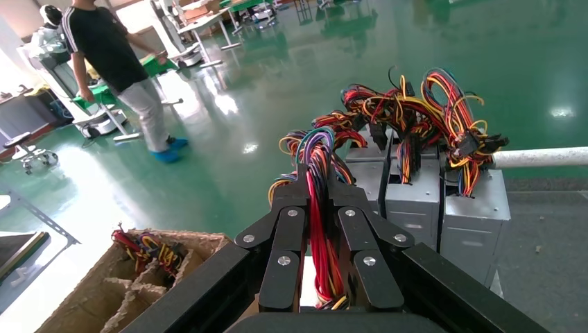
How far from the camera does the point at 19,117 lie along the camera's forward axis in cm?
480.3

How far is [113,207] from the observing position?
261.5 centimetres

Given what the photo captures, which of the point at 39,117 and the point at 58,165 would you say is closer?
the point at 58,165

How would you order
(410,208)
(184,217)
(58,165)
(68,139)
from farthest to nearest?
(68,139) > (58,165) > (184,217) > (410,208)

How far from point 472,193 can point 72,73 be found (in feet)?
16.066

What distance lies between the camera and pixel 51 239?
1.761 meters

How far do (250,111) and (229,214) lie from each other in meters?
1.584

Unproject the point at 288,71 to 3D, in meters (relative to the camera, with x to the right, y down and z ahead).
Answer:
(-0.113, -1.310, 3.999)

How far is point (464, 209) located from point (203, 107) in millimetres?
3875

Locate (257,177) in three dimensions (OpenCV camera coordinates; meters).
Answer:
(-0.299, 0.054, 2.326)

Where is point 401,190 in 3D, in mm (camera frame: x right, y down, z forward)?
(136, 26, 392)

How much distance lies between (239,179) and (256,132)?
67.3 centimetres

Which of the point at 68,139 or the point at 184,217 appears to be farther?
the point at 68,139

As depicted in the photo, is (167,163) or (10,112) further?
(10,112)

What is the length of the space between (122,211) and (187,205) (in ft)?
2.178

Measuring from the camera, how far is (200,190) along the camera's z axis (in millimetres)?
2424

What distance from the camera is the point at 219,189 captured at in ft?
7.716

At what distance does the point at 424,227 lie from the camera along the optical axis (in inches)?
15.32

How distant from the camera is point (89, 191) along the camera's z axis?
9.862 feet

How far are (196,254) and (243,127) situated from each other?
8.581 ft

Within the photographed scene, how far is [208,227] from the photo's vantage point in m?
2.055

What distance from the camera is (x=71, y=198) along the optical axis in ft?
9.760

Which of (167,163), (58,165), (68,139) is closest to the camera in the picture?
(167,163)
